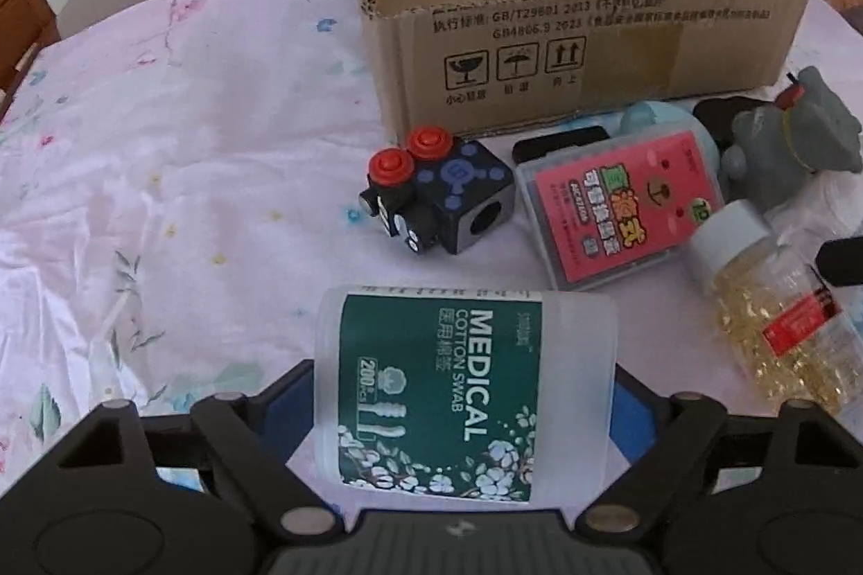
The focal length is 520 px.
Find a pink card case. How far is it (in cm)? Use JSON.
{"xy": [612, 204], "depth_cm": 19.9}
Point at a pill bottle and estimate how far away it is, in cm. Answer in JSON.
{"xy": [785, 307], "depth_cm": 15.2}
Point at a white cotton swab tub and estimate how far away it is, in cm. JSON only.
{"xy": [458, 391], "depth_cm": 12.6}
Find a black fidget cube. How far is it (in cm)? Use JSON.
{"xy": [437, 196], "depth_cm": 19.9}
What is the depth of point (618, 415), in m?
0.12
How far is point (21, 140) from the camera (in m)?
0.27
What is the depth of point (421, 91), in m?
0.22
